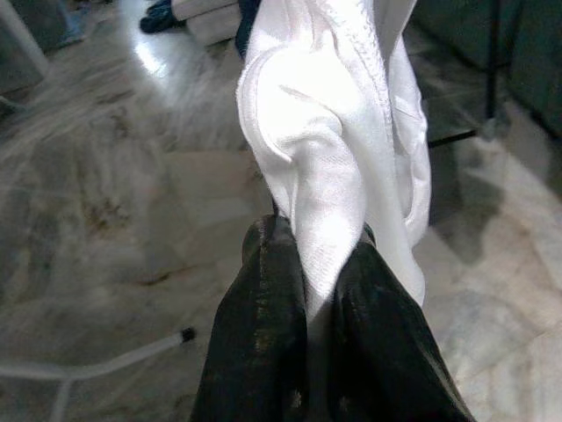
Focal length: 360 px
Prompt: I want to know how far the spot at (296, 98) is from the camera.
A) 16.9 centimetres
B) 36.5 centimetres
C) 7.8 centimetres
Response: C)

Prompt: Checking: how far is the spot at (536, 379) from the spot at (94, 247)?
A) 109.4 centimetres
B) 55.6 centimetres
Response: A)

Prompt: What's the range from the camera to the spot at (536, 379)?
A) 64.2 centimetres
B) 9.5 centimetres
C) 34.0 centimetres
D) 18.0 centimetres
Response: A)

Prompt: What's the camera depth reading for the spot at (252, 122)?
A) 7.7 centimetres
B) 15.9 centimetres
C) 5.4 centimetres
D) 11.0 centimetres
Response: A)

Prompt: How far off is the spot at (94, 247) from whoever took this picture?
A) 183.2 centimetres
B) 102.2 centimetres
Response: B)

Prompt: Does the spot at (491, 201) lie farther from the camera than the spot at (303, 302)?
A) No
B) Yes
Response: B)

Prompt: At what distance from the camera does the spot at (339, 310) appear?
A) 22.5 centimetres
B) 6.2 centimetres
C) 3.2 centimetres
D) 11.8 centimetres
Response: B)

